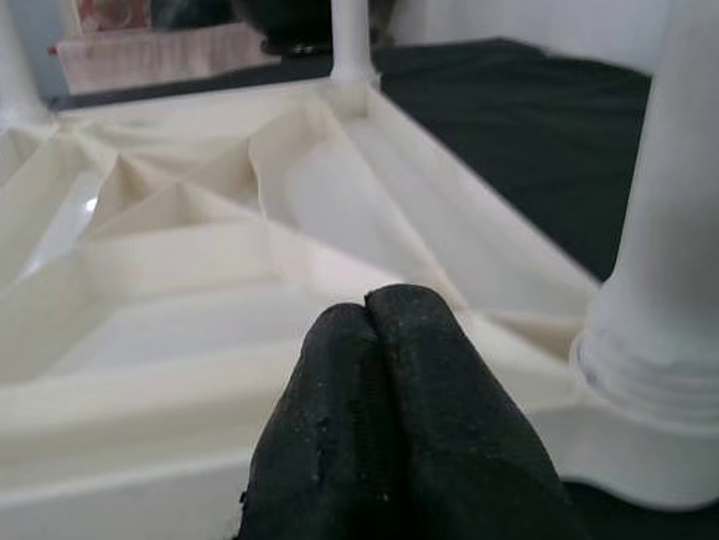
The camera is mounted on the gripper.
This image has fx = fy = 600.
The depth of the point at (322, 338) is eighty-two millimetres.
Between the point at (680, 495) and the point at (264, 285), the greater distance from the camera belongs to the point at (264, 285).
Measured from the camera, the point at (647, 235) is one hundred seventy-one millimetres away.
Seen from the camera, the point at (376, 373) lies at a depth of seventy-four millimetres.
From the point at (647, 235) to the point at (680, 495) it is eighty-five millimetres.
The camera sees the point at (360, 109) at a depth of five hundred seventy-six millimetres.
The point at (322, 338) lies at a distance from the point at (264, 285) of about two hundred thirty-four millimetres.
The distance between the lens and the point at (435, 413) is sixty-six millimetres.
